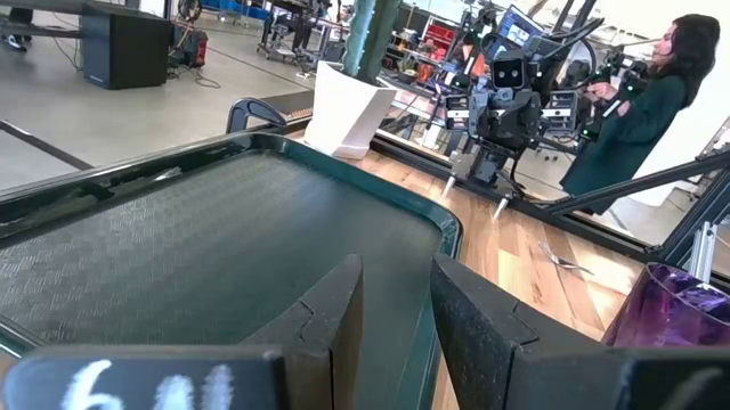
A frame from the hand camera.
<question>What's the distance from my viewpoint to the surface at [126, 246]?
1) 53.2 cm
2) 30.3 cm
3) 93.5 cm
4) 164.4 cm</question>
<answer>2)</answer>
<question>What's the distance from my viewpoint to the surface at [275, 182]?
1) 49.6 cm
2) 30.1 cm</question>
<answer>1)</answer>
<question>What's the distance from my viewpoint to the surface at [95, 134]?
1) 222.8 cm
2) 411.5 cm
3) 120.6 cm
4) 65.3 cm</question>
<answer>1)</answer>
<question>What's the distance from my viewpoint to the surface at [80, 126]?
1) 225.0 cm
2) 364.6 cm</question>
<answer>1)</answer>
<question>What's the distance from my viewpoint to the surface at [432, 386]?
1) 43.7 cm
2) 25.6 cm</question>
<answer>2)</answer>
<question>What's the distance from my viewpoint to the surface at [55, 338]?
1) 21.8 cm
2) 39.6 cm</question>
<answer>1)</answer>
